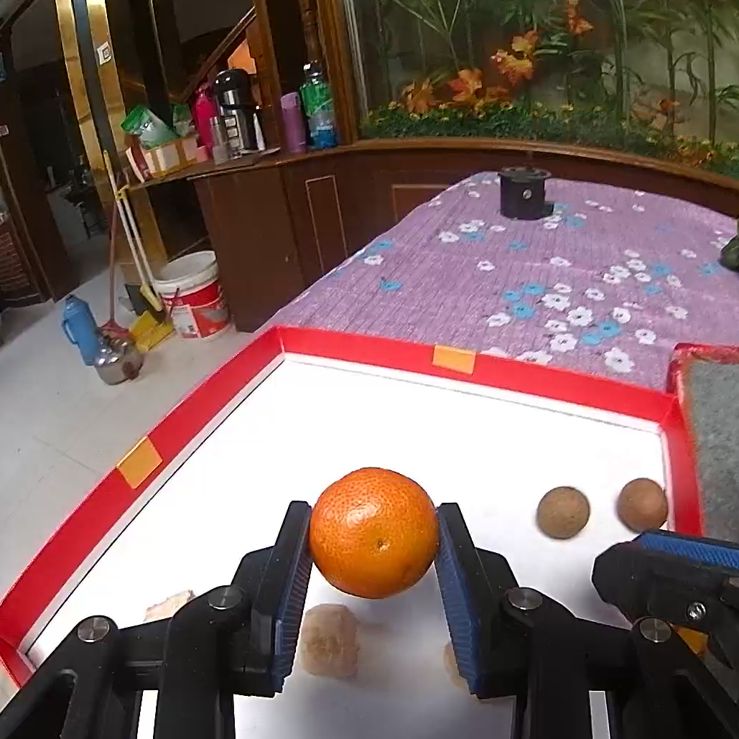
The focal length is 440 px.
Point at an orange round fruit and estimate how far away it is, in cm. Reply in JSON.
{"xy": [375, 521], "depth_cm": 10.3}
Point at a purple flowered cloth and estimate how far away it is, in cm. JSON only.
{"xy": [598, 287], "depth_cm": 35.8}
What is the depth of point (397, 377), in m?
0.279
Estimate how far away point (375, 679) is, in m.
0.139
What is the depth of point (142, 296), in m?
2.046
